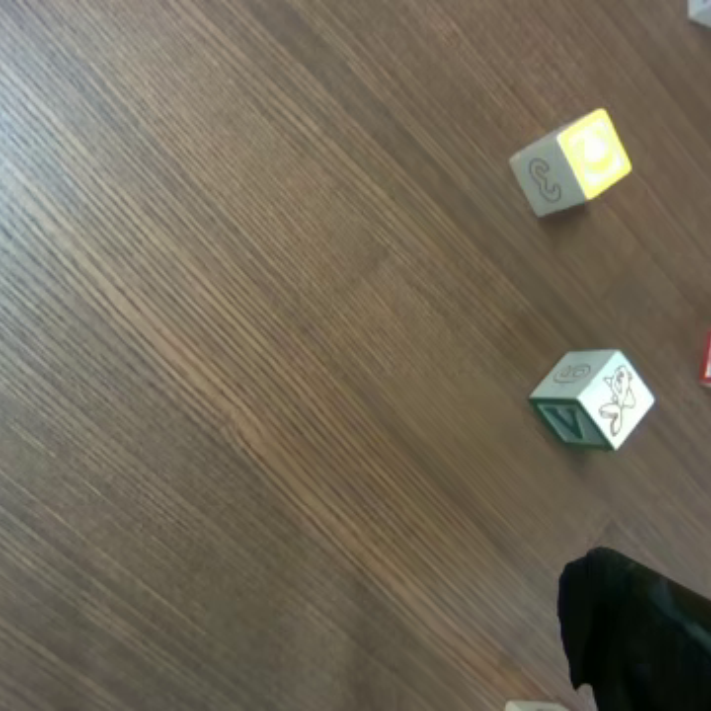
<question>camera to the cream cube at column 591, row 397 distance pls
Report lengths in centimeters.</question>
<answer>About 25.7 cm from the camera.</answer>
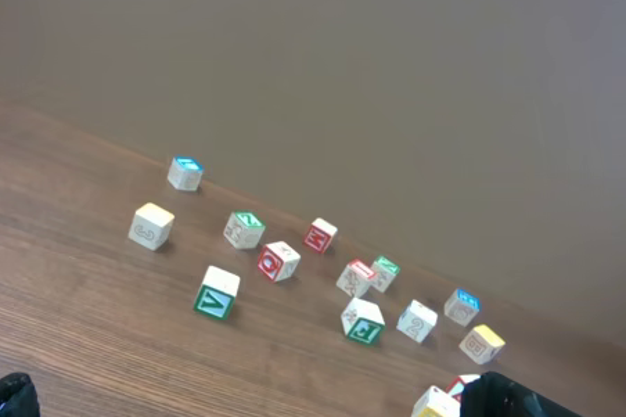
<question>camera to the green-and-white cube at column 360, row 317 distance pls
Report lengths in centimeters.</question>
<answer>About 43.4 cm from the camera.</answer>
